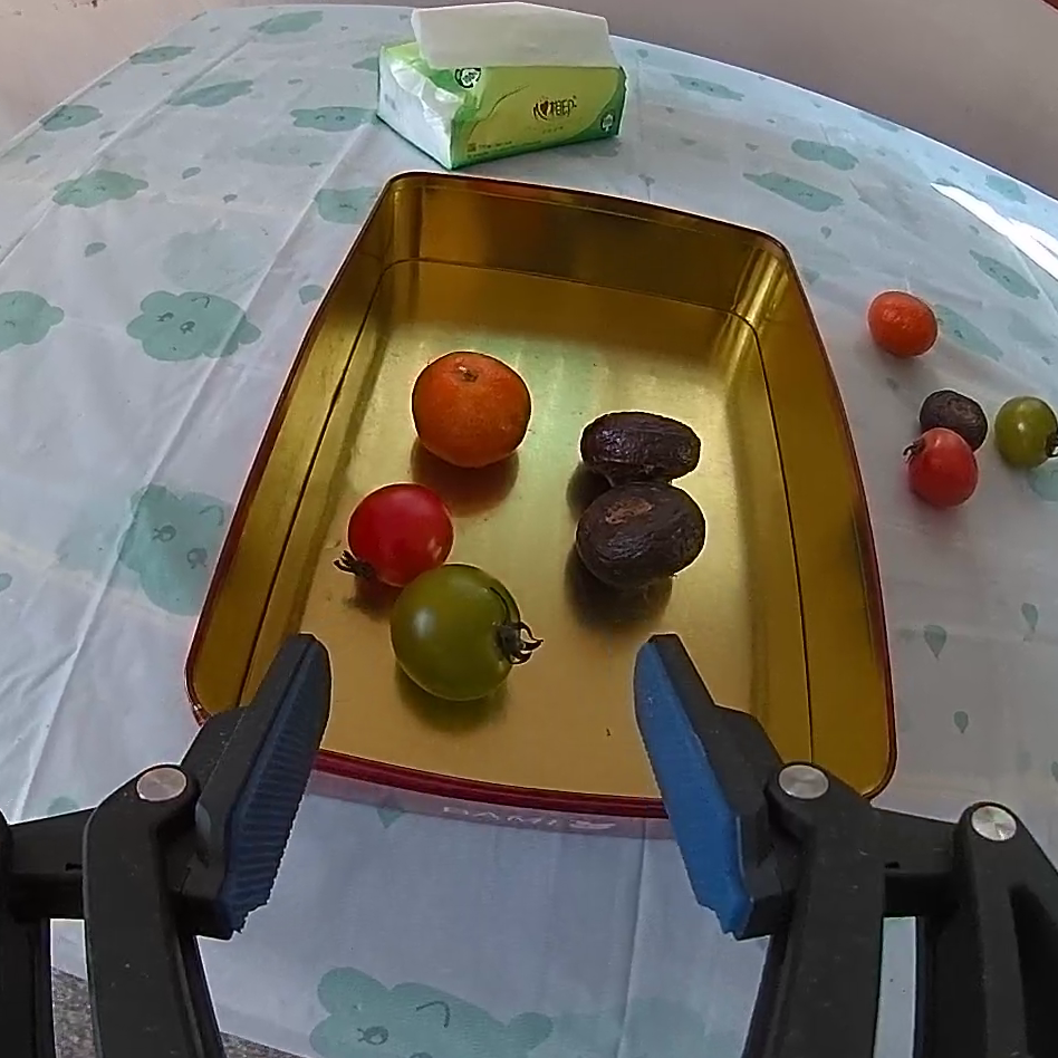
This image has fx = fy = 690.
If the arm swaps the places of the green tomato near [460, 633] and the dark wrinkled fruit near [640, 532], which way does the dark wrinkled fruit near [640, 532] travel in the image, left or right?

left

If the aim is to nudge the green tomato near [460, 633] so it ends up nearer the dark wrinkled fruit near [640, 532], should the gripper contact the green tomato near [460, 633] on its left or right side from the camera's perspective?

left

